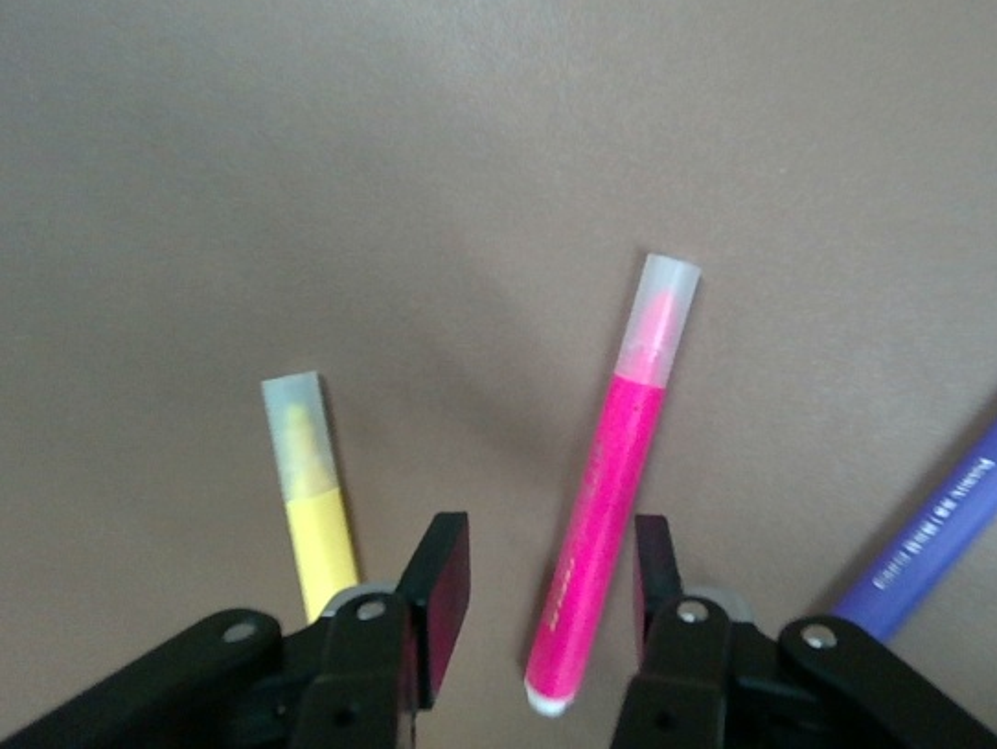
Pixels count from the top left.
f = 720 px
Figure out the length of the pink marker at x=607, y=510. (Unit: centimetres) 13.3 centimetres.
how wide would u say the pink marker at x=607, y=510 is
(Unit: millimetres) 16 millimetres.
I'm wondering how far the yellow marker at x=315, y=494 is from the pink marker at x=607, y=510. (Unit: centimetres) 8.4 centimetres.
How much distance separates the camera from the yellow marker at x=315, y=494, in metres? 0.203 metres.
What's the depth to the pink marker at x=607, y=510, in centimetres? 19.7 centimetres.
